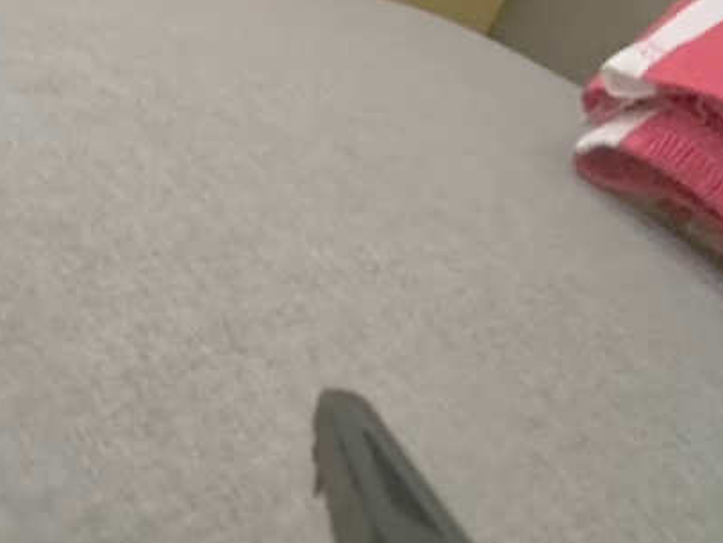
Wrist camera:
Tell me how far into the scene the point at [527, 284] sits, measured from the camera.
10.7 in
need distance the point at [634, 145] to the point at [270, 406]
9.2 in
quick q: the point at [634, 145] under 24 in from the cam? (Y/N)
Y
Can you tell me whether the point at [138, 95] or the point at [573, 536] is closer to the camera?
the point at [573, 536]
